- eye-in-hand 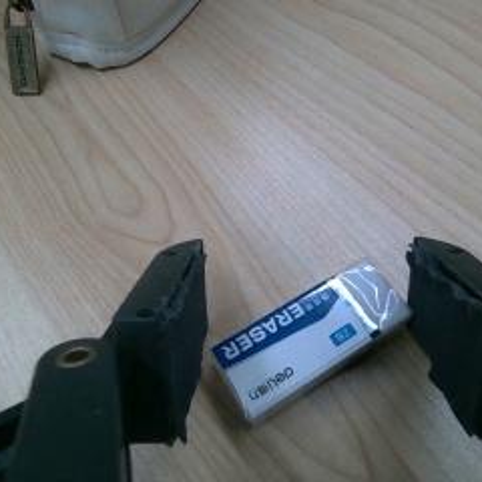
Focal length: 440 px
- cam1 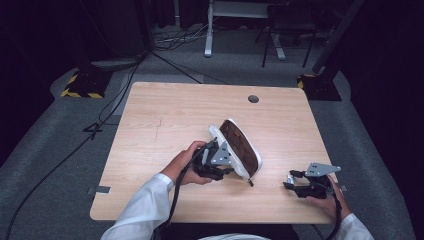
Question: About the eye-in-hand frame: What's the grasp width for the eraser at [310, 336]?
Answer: ~0.7in

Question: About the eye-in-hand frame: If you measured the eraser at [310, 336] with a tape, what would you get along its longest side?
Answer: ~1.6in

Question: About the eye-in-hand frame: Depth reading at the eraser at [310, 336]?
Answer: ~3.7in

